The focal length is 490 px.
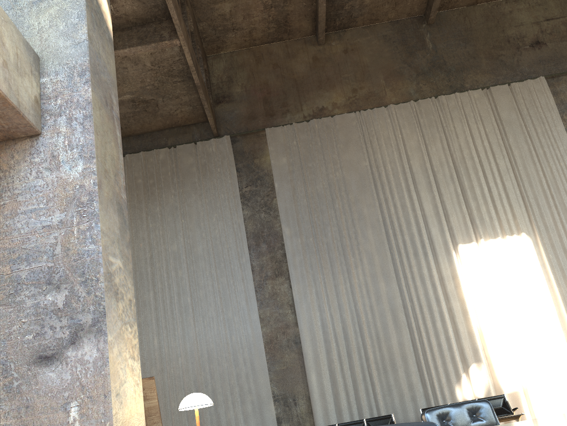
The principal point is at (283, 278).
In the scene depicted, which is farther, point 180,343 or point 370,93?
point 370,93

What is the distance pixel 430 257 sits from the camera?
39.2 feet

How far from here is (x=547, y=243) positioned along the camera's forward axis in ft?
38.9

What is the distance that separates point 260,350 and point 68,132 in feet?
27.8

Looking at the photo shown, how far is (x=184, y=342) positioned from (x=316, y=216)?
15.0ft

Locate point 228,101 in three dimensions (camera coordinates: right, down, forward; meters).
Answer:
(-1.54, -5.02, 13.76)

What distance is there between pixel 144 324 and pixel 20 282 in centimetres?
885

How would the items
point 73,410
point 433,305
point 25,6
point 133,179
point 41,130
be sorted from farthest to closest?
point 133,179, point 433,305, point 25,6, point 41,130, point 73,410

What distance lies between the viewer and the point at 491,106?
13.0 meters

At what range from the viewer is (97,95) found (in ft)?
12.7

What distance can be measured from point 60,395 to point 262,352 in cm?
858

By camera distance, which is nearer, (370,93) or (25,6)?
(25,6)

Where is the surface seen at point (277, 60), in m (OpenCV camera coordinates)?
(-0.18, -6.28, 14.04)

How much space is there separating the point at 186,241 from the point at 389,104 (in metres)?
6.69

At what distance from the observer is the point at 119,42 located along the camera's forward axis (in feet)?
33.0

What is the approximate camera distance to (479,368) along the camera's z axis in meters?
11.1

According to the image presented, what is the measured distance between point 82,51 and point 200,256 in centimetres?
857

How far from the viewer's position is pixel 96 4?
430cm

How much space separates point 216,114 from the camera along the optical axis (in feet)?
44.8

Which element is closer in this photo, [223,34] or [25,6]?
[25,6]

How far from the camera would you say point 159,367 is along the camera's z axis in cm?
1157

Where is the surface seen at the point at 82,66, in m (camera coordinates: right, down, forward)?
(-1.57, -1.66, 3.80)

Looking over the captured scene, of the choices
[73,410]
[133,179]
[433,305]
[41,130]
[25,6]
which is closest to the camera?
[73,410]
